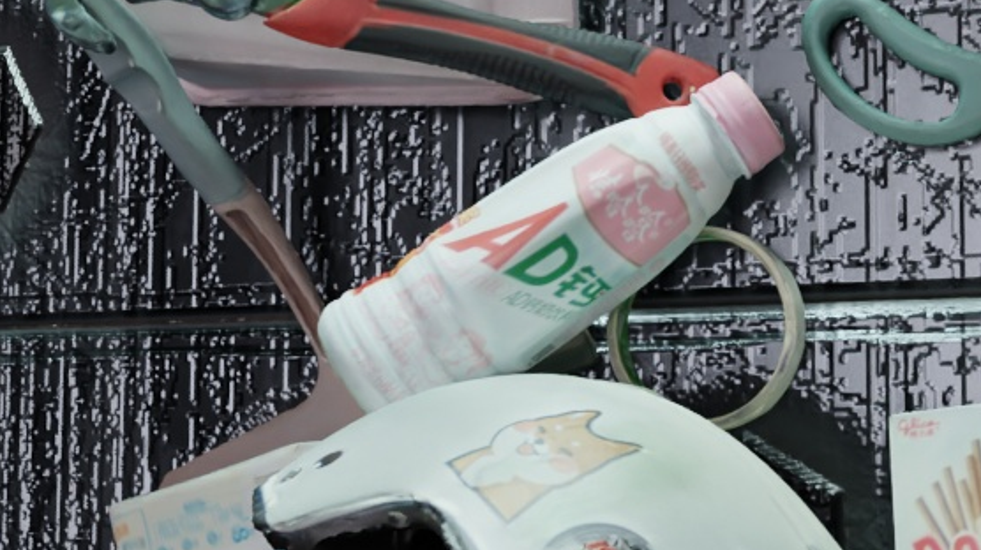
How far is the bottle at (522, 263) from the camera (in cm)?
65.4
